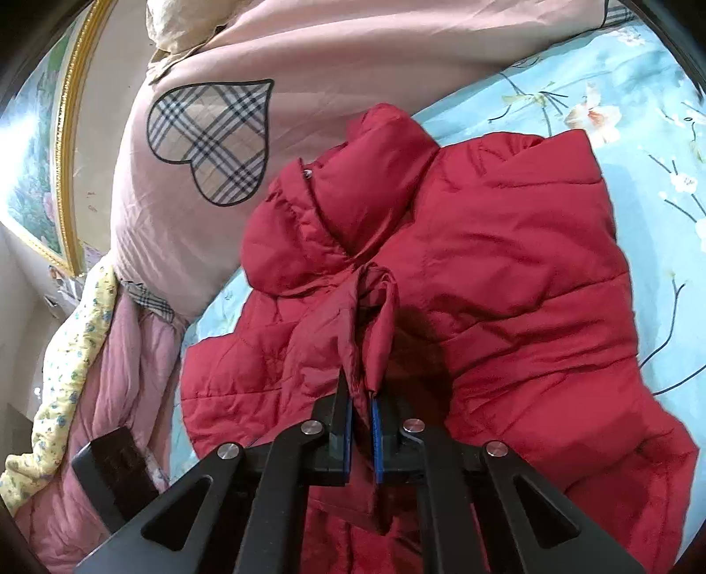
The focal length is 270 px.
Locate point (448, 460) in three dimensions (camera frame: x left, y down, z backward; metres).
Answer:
(-0.024, 0.043, -0.061)

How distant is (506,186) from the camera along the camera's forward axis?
104 millimetres

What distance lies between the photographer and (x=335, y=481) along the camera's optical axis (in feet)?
0.214

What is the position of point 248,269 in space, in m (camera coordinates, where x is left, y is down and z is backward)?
(0.134, -0.038, -0.310)

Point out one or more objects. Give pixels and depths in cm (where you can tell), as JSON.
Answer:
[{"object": "jacket", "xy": [507, 247], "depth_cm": 10.1}, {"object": "light blue floral bedsheet", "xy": [639, 132]}, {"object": "plaid heart", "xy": [212, 137], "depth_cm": 25.9}, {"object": "hood", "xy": [353, 194], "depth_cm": 21.4}]

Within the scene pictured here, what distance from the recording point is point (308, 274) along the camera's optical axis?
0.277 metres

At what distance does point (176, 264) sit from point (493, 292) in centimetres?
54.3

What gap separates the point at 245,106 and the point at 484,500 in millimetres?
370

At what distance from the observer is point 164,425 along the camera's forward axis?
0.585 metres

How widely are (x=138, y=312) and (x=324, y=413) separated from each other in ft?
2.597

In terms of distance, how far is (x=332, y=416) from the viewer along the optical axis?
0.275ft

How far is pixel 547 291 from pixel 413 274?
0.069 meters

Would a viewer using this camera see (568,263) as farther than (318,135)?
No

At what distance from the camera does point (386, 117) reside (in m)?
0.191

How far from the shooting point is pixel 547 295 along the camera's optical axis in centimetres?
9.4

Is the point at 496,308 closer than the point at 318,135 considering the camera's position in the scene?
Yes

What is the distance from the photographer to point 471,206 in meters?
0.111

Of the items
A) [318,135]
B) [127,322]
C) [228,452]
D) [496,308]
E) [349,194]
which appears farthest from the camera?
[127,322]
